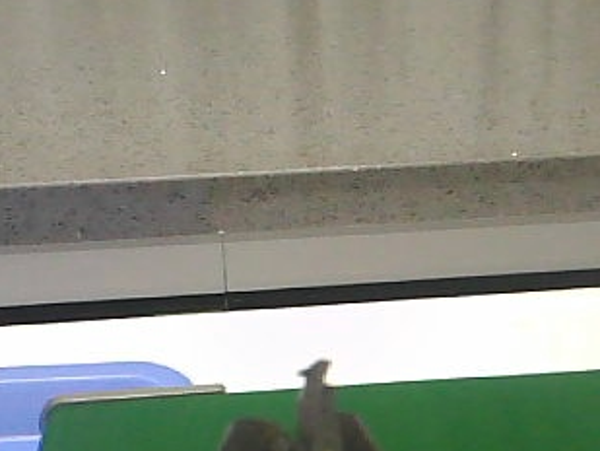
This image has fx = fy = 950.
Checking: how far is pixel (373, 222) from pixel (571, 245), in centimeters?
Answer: Roughly 12.6 cm.
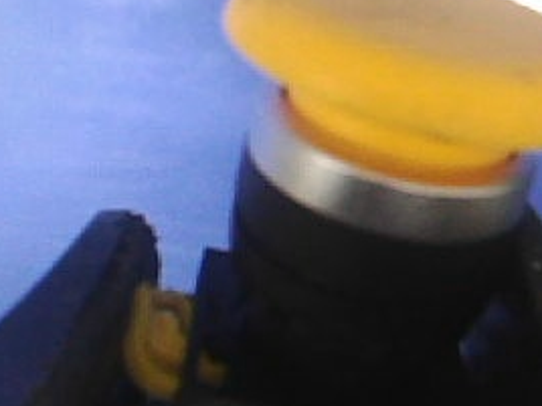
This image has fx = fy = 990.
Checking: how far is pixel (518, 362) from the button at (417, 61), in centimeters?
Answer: Roughly 3.3 cm.
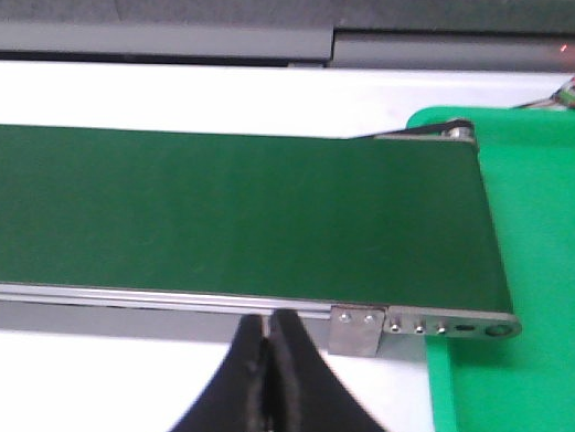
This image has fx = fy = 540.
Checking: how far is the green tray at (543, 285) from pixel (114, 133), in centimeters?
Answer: Roughly 35.4 cm.
